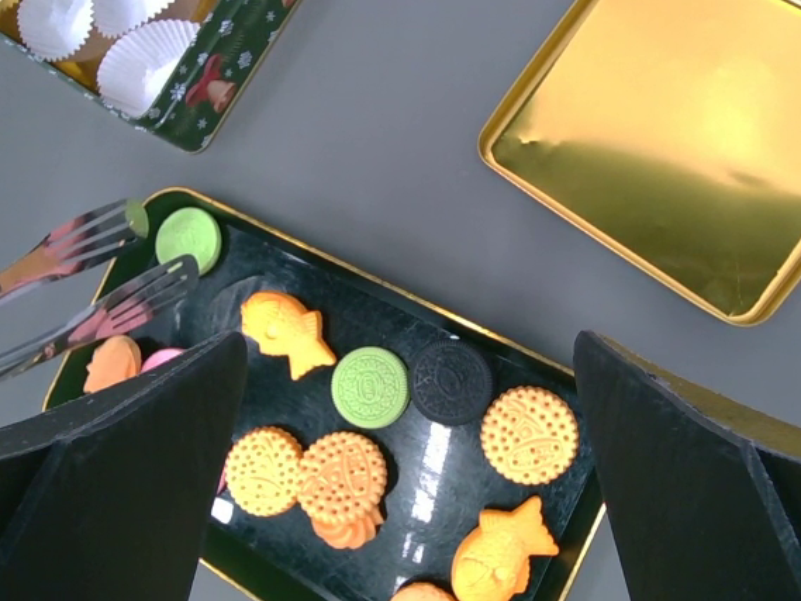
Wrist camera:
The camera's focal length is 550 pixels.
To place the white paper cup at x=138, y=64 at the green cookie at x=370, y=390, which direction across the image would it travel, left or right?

Right

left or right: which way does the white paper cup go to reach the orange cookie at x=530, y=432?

Right

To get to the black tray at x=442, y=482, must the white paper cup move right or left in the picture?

Right

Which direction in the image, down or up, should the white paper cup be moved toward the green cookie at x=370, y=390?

Down

